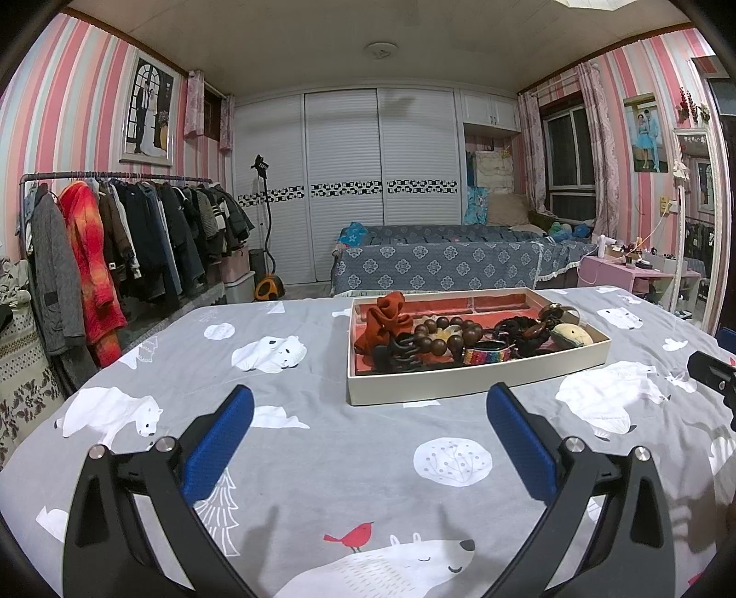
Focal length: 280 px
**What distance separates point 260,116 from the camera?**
114.1 in

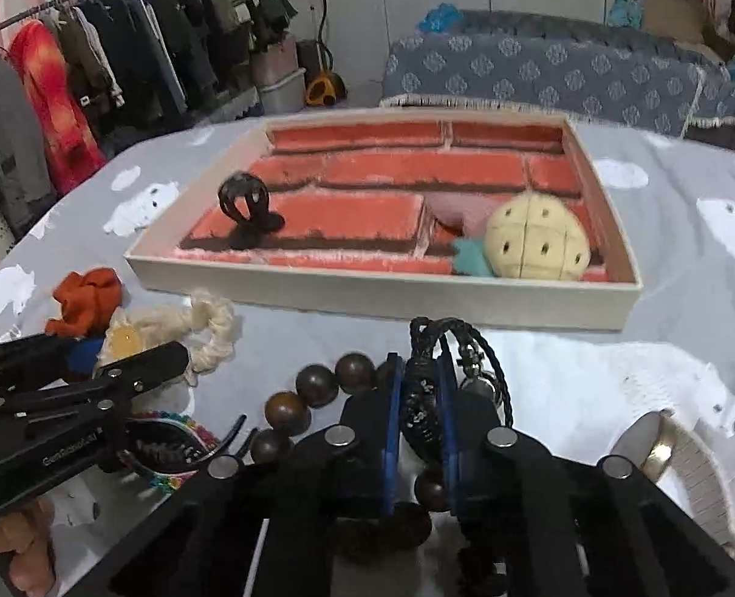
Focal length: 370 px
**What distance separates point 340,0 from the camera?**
101.0 in

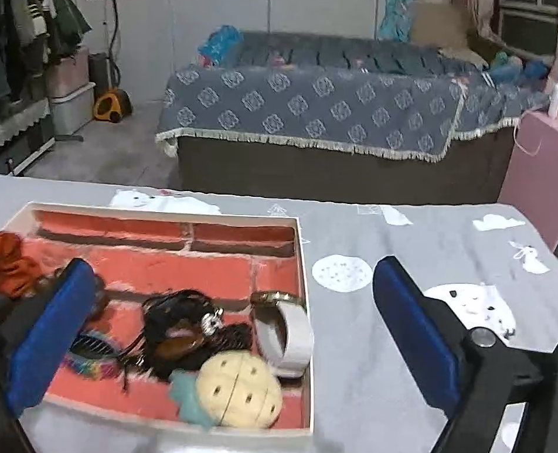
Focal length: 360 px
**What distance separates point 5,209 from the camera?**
15.9 in

